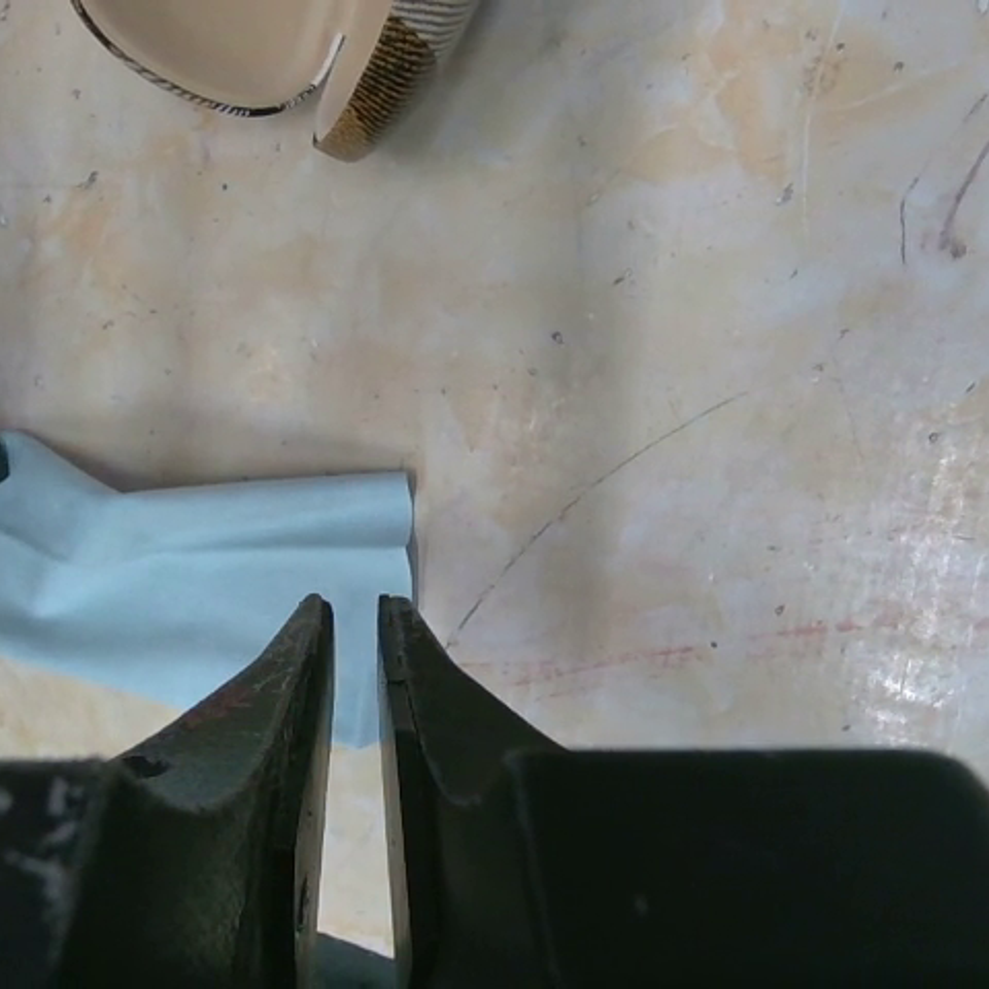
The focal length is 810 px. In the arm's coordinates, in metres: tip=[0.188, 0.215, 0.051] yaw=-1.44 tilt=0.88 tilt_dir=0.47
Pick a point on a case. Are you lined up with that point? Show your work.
Case: at (235, 54)
Going straight down, the gripper lands at: (429, 578)
Gap right in the image: about -0.039 m
Gap up in the image: about 0.117 m
Image right, in the arm's axes = (cos(yaw), sin(yaw)) = (cos(-1.44), sin(-1.44)) = (0.130, -0.991)
Image up, in the arm's axes = (-sin(yaw), cos(yaw)) = (0.991, 0.130)
Move = gap right * image right + gap up * image up = -0.039 * (0.130, -0.991) + 0.117 * (0.991, 0.130) = (0.111, 0.054) m
Goal = tip + move = (0.188, 0.215) + (0.111, 0.054) = (0.299, 0.269) m
Length of the move = sqrt(0.111^2 + 0.054^2) = 0.123 m
Lined up (within 0.02 m)? 0.123 >= 0.02, so no
